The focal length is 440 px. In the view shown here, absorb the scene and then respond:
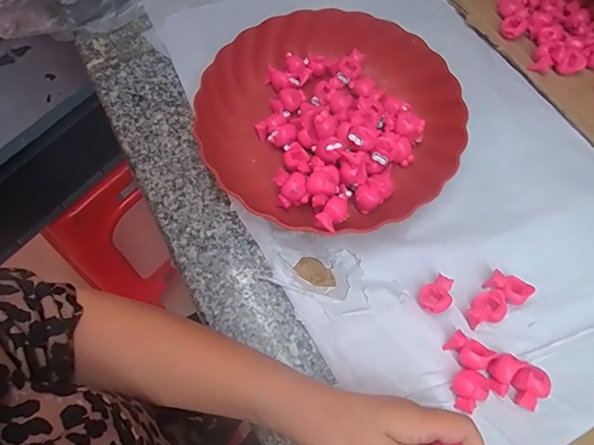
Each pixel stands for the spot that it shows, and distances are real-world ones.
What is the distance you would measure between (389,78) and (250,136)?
0.518ft

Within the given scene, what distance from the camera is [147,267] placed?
97.7 cm

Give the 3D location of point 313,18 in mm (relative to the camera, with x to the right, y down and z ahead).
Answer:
(18, -217, 457)

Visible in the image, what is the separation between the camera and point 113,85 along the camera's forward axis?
0.473 metres

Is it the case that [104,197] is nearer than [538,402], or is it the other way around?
[538,402]

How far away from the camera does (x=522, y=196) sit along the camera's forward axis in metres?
0.414

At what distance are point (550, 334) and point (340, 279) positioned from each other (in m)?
0.177

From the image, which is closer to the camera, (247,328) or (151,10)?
(247,328)

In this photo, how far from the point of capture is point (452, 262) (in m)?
0.387

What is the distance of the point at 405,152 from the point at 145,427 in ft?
1.021

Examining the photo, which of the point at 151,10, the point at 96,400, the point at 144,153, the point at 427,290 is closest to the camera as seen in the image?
the point at 96,400

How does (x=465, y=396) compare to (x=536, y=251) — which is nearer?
(x=465, y=396)

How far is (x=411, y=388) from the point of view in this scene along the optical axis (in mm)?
351

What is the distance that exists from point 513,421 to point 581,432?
1.91 inches

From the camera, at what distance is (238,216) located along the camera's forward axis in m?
0.411

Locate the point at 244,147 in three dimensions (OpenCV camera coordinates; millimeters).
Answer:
(-52, -74, 430)

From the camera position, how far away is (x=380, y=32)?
447 mm

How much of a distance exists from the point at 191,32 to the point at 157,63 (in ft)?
0.175

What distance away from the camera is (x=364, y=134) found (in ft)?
1.271

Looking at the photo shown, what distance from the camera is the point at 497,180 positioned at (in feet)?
1.373

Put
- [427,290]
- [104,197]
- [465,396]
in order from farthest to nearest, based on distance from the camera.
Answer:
[104,197] → [427,290] → [465,396]

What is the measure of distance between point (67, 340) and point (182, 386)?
0.280 feet

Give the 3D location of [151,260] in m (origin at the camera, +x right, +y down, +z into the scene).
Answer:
(-0.325, 0.085, 0.973)
